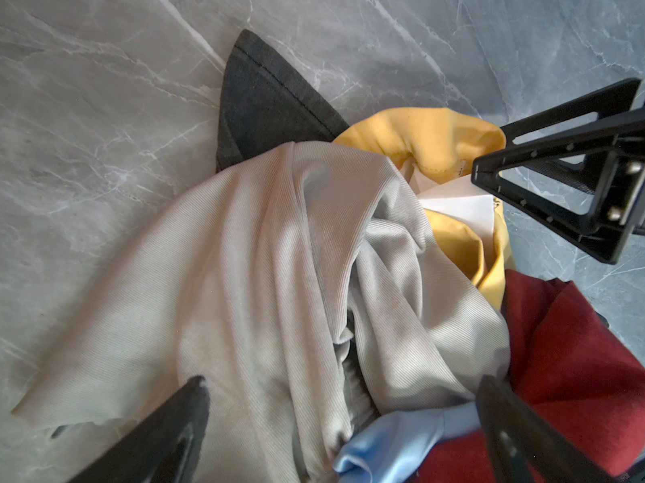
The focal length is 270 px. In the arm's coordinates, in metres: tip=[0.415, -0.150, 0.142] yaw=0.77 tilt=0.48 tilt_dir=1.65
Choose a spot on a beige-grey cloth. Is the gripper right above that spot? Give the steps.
Beige-grey cloth: at (301, 239)
Where the gripper would land: (316, 342)
Offset right in the image ≈ -0.004 m
Offset up in the image ≈ 0.045 m
Image right, in the arm's axes = (cos(yaw), sin(yaw)) = (cos(0.77), sin(0.77)) = (0.718, 0.696)
Image up, in the arm's axes = (-sin(yaw), cos(yaw)) = (-0.696, 0.718)
Move = offset right × image right + offset up × image up = -0.004 × (0.718, 0.696) + 0.045 × (-0.696, 0.718) = (-0.034, 0.030) m
Goal = tip + move = (0.415, -0.150) + (-0.034, 0.030) = (0.381, -0.120) m
Length of the move = √((-0.034)² + 0.030²) = 0.045 m
Lined up (within 0.02 m)? 0.045 ≥ 0.02, so no
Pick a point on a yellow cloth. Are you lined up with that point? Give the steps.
Yellow cloth: at (443, 138)
Where the gripper would land: (316, 342)
Offset right in the image ≈ 0.094 m
Offset up in the image ≈ 0.103 m
Image right, in the arm's axes = (cos(yaw), sin(yaw)) = (cos(0.77), sin(0.77)) = (0.718, 0.696)
Image up, in the arm's axes = (-sin(yaw), cos(yaw)) = (-0.696, 0.718)
Move = offset right × image right + offset up × image up = 0.094 × (0.718, 0.696) + 0.103 × (-0.696, 0.718) = (-0.004, 0.139) m
Goal = tip + move = (0.415, -0.150) + (-0.004, 0.139) = (0.411, -0.011) m
Length of the move = √((-0.004)² + 0.139²) = 0.139 m
Lined up (within 0.02 m)? 0.139 ≥ 0.02, so no
